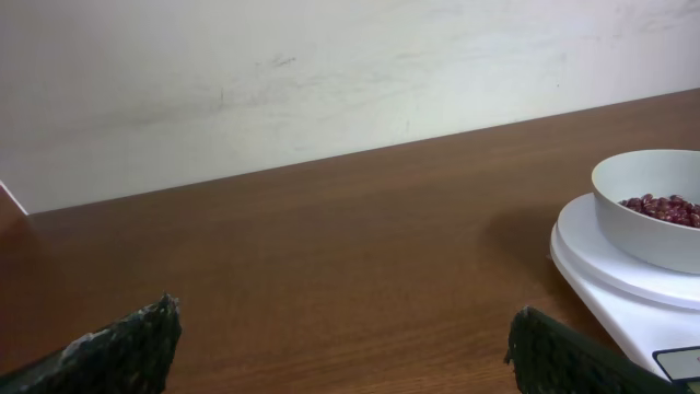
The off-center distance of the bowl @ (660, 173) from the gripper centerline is 26.9 cm right.
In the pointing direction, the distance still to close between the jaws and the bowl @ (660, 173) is 21.3 cm.
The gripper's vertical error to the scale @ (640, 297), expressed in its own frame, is 10.1 cm down.
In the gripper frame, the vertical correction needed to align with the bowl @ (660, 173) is 4.3 cm down.
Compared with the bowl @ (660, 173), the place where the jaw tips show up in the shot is lower.
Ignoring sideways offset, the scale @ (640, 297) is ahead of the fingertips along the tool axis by 12.3 cm.
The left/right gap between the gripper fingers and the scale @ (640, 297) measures 20.7 cm right.
